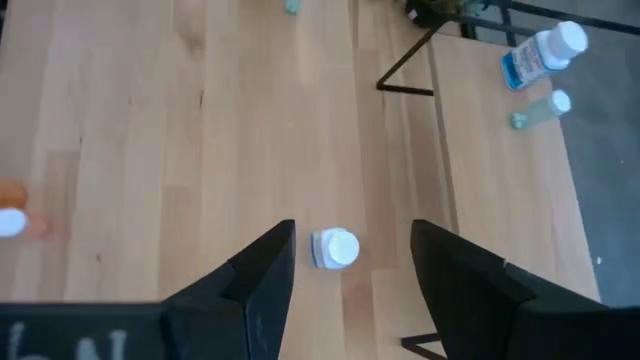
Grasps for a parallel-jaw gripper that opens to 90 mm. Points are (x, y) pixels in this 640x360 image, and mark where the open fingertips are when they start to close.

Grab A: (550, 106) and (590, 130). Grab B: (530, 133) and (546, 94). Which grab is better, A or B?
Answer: B

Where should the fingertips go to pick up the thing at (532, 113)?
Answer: [[527, 94], [546, 130]]

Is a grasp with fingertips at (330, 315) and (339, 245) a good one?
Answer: No

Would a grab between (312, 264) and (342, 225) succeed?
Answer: Yes

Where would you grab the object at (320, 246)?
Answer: [[332, 221], [336, 276]]

